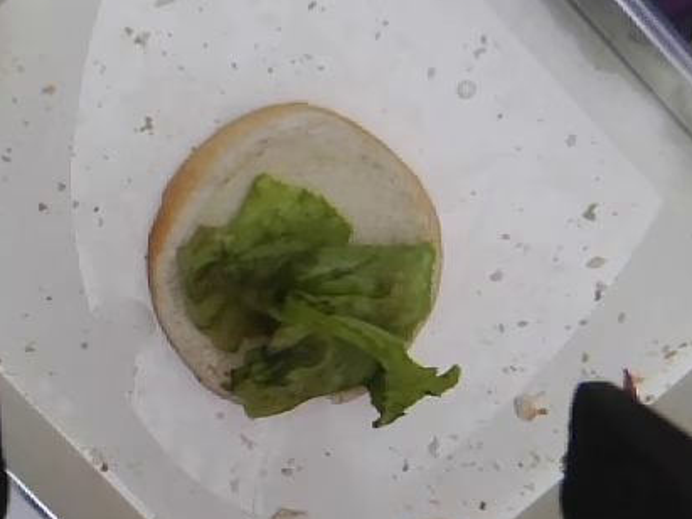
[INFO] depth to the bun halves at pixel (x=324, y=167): 24.6 centimetres.
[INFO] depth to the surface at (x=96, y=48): 24.8 centimetres.
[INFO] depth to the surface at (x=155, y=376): 26.6 centimetres.
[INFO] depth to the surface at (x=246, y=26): 25.0 centimetres.
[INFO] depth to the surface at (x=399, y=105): 25.8 centimetres.
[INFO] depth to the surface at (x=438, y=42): 25.6 centimetres.
